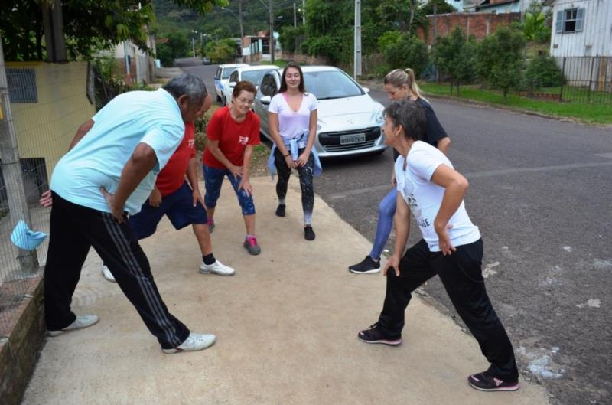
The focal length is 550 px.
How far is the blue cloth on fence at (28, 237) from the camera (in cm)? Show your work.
Endpoints: (13, 228), (41, 244)
Physical span ~ 20.3 cm
Span in the image = sqrt((41 - 13)**2 + (244 - 228)**2) = 32 px
Depth = focal length * physical span / span in the image = 550 * 20.3 / 32 = 348.9 cm
